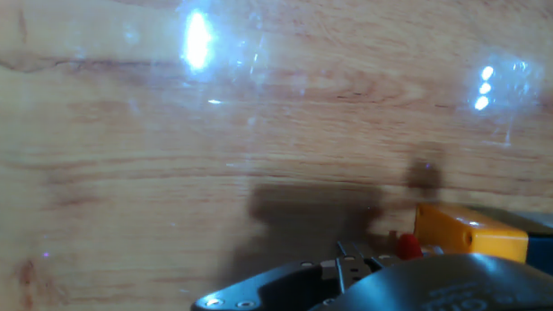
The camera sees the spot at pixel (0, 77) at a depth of 27.0cm.
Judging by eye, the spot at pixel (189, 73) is 28.1cm from the camera.
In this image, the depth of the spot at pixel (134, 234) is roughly 28.9cm.
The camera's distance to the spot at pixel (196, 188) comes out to 28.9cm.
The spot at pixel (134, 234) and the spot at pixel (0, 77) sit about 13.5cm from each other.
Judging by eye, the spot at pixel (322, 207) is 29.9cm from the camera.
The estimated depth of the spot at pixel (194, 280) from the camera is 29.6cm.
